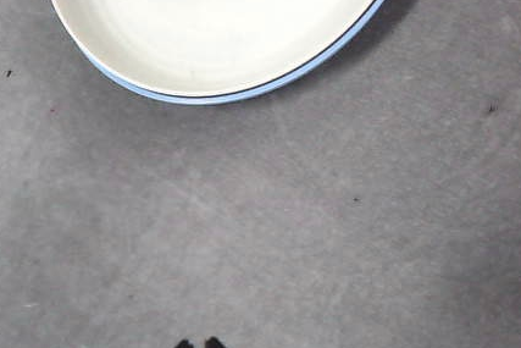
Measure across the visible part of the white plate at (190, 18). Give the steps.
True size ~ 16.9 cm
Edges: (60, 18), (369, 18)
Size in pixels = 369 - 60 = 309 px
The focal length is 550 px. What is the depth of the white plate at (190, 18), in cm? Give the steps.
Distance = focal length * true size / size in pixels = 550 * 16.9 / 309 = 30.1 cm
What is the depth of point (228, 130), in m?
0.301
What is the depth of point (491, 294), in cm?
24.9
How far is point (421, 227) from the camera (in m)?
0.262
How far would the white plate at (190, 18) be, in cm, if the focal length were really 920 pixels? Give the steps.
Distance = focal length * true size / size in pixels = 920 * 16.9 / 309 = 50.3 cm
